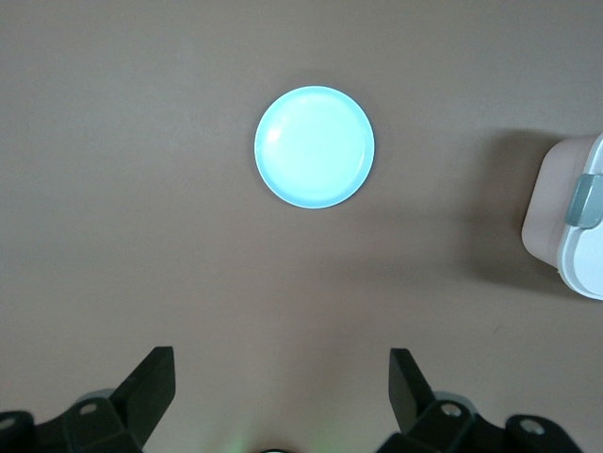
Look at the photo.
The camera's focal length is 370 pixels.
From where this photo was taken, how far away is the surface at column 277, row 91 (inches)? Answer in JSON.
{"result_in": 22.4}
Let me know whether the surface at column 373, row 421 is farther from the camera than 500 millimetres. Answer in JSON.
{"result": true}
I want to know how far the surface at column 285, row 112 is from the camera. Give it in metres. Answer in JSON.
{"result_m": 0.568}
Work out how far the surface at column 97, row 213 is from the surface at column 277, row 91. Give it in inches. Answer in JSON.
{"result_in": 14.2}
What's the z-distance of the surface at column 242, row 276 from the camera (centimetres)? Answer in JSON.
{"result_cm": 62.5}
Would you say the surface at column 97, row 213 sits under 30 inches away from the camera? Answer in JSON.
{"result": true}
